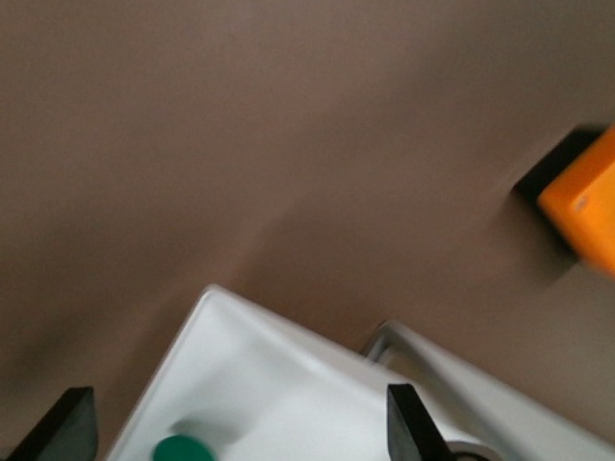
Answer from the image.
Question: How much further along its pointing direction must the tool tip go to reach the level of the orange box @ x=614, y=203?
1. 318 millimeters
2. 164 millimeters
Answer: 2.

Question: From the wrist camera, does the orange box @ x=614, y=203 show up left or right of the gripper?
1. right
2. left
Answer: 1.

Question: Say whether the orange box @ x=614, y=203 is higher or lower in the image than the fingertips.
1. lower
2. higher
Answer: 2.

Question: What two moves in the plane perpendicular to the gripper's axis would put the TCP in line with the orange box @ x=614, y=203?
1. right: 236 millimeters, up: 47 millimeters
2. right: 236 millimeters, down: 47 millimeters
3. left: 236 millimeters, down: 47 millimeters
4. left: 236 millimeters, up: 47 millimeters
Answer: 1.

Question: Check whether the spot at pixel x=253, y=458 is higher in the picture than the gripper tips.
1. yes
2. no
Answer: 2.

